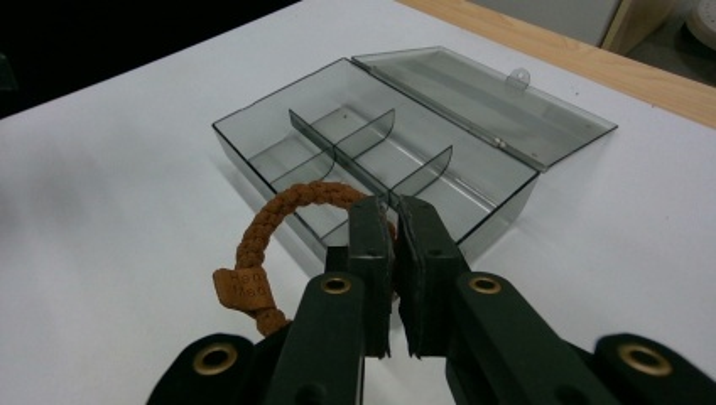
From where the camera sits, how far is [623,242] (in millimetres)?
223

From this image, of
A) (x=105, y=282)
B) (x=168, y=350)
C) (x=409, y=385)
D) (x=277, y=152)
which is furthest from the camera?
(x=277, y=152)

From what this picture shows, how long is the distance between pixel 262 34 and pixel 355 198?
0.412 m

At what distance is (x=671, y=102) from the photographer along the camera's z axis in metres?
0.330

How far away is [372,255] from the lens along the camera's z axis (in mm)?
71

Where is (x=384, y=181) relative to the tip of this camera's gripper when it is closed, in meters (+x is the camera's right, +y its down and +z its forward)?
(0.011, -0.022, 0.155)

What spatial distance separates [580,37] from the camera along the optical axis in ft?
4.091

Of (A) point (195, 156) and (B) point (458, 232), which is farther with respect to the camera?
(A) point (195, 156)

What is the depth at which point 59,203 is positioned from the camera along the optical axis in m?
0.286

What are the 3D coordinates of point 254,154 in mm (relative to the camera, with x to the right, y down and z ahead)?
(-83, -39, 297)

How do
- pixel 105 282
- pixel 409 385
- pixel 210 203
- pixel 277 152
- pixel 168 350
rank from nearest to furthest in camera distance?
pixel 409 385 → pixel 168 350 → pixel 105 282 → pixel 210 203 → pixel 277 152

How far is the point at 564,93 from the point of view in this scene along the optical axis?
31.8 centimetres

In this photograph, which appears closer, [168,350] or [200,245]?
[168,350]

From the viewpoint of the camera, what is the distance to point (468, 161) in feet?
0.809

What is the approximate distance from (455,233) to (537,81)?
0.627ft

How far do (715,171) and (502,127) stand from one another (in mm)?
142

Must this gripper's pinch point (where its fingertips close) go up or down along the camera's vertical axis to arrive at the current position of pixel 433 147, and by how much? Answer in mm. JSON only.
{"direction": "up", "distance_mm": 47}

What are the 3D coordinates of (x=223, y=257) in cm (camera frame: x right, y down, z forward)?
(-8.8, 3.6, 24.1)

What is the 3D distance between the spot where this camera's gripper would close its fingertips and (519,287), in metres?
0.137

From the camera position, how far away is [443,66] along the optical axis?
0.353m

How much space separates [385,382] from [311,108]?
21.6cm

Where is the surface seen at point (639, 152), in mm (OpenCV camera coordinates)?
(207, -36, 267)

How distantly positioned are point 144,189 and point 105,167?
5.3cm

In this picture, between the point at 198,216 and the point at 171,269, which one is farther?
the point at 198,216

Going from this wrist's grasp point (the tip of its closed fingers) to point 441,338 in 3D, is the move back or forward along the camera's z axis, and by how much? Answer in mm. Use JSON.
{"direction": "back", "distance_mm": 38}

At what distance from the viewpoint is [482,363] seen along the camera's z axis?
0.183ft

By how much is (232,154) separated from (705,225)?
1.008 ft
